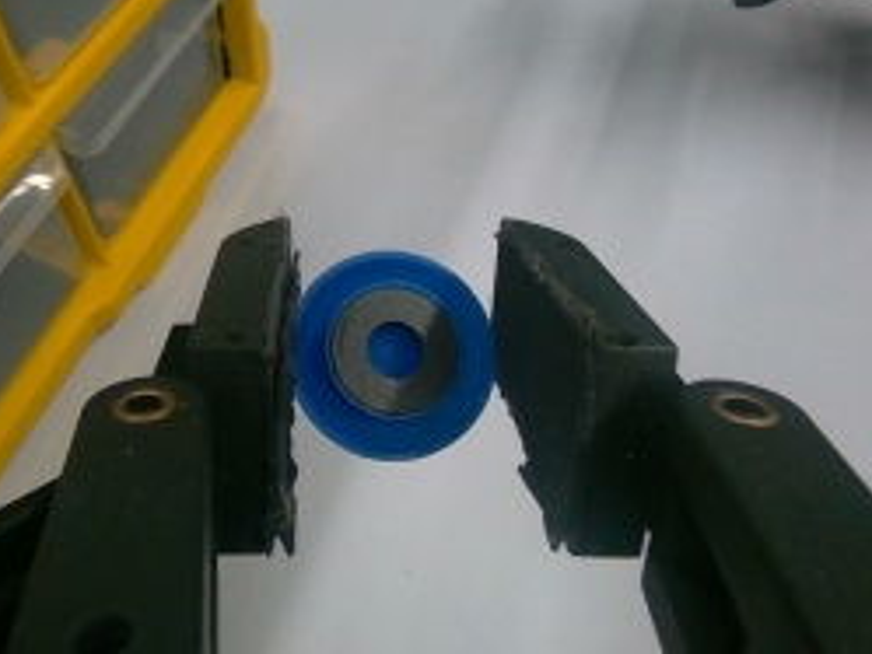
Tell me how wide the blue disc @ <393, 358> is. Give it in inches. Tell me briefly. Answer: In reality, the blue disc @ <393, 358> is 0.9 inches wide.
what is distance of the blue disc @ <393, 358> to the camera
Give it in inches. Answer in a sentence. Answer: By my estimate, the blue disc @ <393, 358> is 3.5 inches from the camera.
